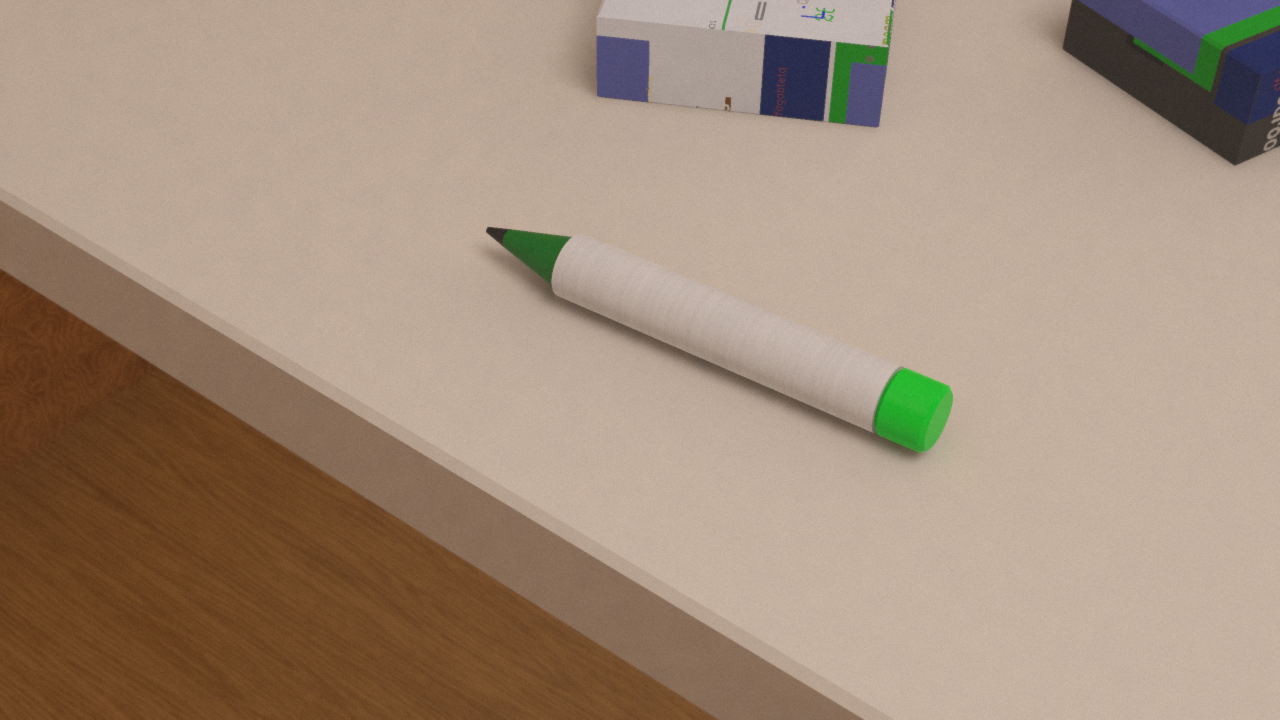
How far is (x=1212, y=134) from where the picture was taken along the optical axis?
454mm

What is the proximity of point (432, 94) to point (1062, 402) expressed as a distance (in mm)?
184

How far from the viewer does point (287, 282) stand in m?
0.414

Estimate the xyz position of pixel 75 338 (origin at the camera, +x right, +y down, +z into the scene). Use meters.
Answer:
(-0.406, -0.015, 1.303)

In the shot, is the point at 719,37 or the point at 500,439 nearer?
the point at 500,439

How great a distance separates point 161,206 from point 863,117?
0.175 meters

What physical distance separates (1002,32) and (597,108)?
0.117 m

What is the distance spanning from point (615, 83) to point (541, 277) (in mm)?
79

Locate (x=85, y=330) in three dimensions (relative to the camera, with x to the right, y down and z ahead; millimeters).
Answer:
(-400, -21, 1308)

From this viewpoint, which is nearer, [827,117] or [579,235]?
[579,235]

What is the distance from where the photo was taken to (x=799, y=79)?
0.457 metres

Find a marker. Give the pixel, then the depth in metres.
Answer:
[738,336], 0.383 metres

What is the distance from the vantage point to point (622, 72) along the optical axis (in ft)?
1.524

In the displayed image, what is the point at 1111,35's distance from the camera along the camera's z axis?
18.60 inches

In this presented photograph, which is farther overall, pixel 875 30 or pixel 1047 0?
pixel 1047 0

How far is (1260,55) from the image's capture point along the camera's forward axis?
43.9 cm

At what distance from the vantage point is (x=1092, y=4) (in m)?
0.474

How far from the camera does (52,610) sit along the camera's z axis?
1.208 metres
